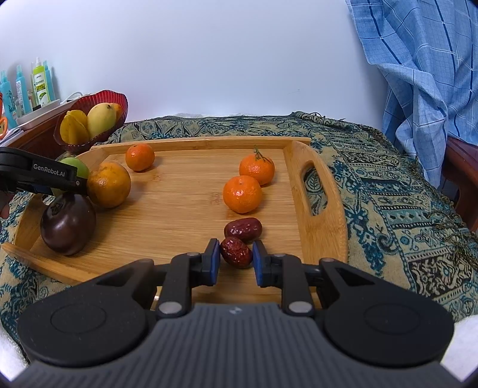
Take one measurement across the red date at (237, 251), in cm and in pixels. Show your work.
Physical size ~ 1.9 cm
Endpoints: (228, 263), (244, 243)
Size in the image = sqrt((244 - 228)**2 + (263 - 243)**2) = 26 px
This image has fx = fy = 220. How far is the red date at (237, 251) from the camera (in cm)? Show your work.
Distance from the camera = focal length * physical size / size in the image = 220 * 1.9 / 26 = 16.1 cm
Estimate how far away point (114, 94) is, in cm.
50.4
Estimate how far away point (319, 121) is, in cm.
49.3
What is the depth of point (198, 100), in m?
0.628
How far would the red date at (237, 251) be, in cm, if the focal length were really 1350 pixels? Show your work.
Distance from the camera = focal length * physical size / size in the image = 1350 * 1.9 / 26 = 98.7 cm
